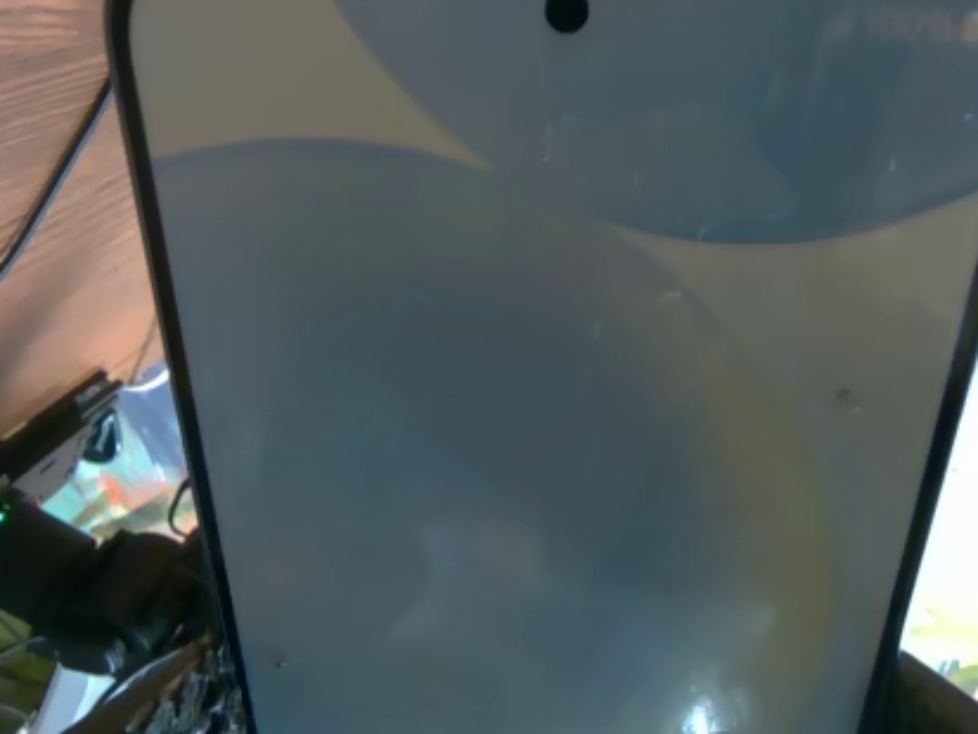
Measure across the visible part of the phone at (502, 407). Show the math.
Real size ≈ 7.4 cm
Edge pixels: (178, 407), (962, 407)
Size in pixels = 962 - 178 = 784 px
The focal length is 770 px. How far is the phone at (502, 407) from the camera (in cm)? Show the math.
Depth = focal length · real size / size in pixels = 770 · 7.4 / 784 = 7.3 cm
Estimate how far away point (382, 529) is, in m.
0.078
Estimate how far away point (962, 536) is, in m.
1.063
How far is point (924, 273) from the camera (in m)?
0.066
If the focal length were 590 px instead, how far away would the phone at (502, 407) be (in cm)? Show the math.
Depth = focal length · real size / size in pixels = 590 · 7.4 / 784 = 5.6 cm
